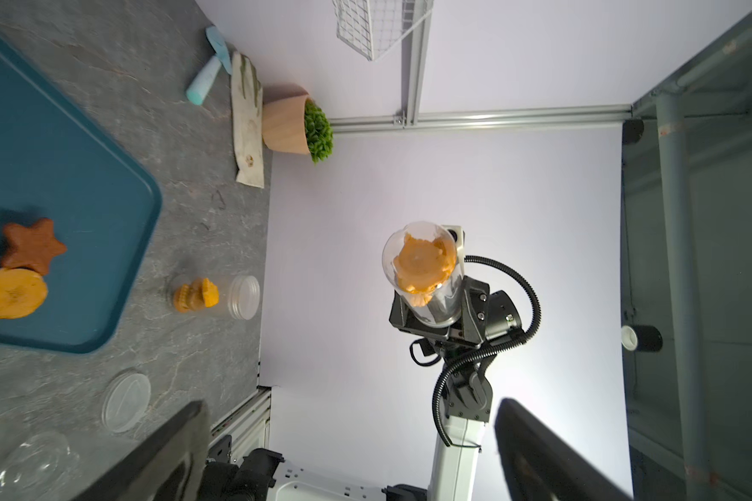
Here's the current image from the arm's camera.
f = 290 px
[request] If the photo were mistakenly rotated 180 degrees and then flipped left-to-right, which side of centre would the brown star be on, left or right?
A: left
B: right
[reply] A
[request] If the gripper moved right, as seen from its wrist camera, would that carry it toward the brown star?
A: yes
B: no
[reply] B
